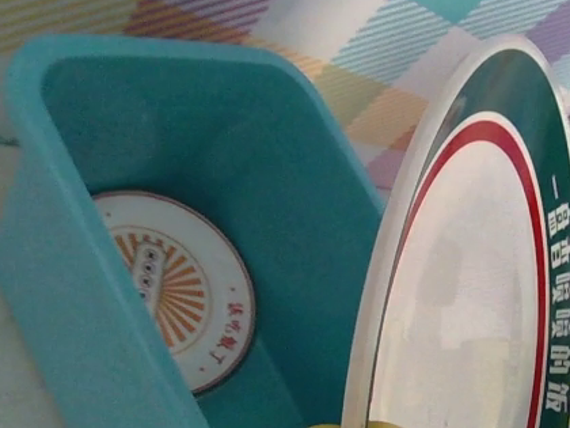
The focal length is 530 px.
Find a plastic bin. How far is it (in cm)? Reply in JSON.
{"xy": [221, 129], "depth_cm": 42.7}
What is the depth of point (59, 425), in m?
0.358
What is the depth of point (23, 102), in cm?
24.5
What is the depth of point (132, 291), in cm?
23.7
